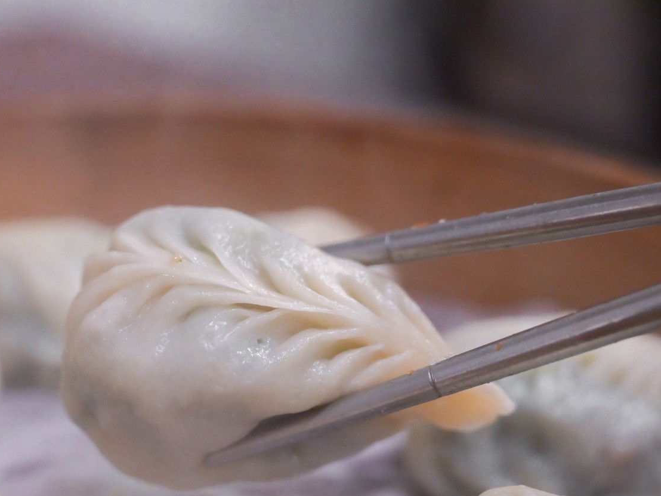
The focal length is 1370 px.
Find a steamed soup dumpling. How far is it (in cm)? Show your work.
Location: (237, 346)
Edge pixels: (70, 338), (499, 390)
Size in pixels = √((499 - 70)² + (390 - 338)²) = 432 px
True size ≈ 6.8 cm
Depth = focal length · true size / size in pixels = 1370 · 6.8 / 432 = 21.6 cm
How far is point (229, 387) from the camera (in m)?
0.21
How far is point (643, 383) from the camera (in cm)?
25.4
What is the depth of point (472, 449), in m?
0.26
